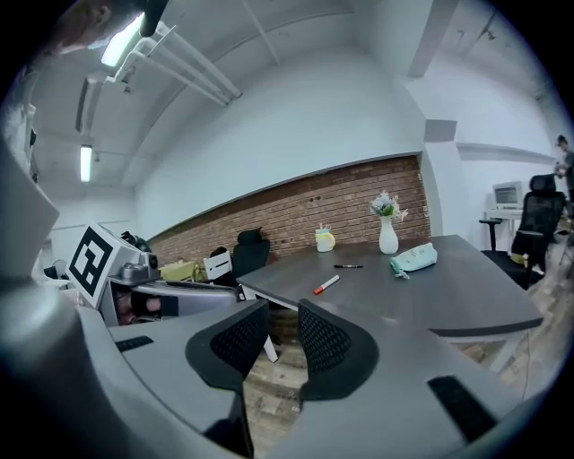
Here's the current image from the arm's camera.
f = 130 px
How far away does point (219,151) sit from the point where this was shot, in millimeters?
Its depth is about 1424mm.

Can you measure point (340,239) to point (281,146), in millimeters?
I'd say 1077mm.

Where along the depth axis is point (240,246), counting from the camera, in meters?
1.463m from the camera.

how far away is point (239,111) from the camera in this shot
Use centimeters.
The camera is 127.6cm from point (239,111).

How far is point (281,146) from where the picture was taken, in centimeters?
About 119.0cm.

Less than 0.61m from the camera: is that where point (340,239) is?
No.

